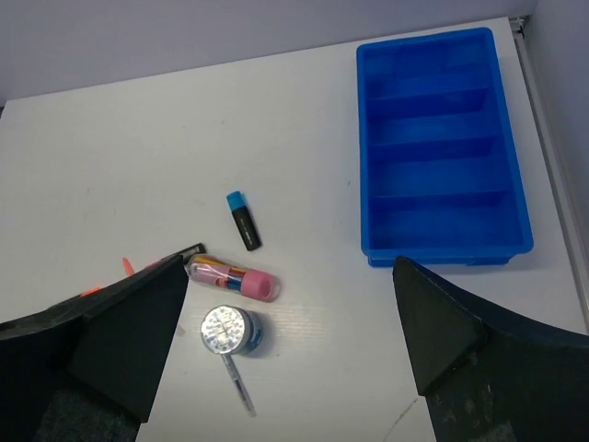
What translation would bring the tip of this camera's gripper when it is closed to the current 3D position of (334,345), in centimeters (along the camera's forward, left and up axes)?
(35.7, -5.1, -16.0)

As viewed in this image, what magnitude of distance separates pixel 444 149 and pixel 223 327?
40.3 cm

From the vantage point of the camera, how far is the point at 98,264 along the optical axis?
0.64 m

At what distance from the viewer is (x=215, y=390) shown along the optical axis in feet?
1.71

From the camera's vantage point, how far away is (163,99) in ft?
2.42

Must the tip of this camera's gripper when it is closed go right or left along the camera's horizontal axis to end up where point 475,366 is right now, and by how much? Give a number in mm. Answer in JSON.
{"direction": "right", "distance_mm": 44}

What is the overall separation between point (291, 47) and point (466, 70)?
1.066ft

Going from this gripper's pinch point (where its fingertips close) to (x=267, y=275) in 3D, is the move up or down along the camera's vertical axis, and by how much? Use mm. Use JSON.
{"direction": "down", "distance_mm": 65}

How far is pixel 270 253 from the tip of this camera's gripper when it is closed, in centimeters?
42.8

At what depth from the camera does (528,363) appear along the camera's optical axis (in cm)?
6.0

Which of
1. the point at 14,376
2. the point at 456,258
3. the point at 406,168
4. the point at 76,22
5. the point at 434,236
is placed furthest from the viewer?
the point at 76,22

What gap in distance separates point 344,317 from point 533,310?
0.808 feet

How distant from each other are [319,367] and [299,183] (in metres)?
0.29

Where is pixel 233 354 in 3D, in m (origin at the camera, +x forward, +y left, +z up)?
(0.484, 0.093, -0.182)

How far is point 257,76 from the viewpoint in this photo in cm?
70.3

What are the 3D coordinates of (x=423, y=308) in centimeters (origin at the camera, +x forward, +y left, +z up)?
(11.2, -3.8, -2.8)

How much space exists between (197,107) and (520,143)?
573 millimetres

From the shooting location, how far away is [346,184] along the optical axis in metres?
0.58

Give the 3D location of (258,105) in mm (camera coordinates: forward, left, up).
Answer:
(679, 83, 212)

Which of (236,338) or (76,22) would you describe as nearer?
(236,338)

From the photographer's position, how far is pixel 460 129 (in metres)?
0.56

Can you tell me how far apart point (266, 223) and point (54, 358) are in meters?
0.52

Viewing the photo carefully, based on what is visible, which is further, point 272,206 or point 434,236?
point 272,206

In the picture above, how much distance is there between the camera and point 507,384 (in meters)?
0.07

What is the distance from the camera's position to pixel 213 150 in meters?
0.67

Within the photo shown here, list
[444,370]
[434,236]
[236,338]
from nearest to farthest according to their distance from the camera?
[444,370] → [236,338] → [434,236]

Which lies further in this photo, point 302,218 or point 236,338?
point 302,218
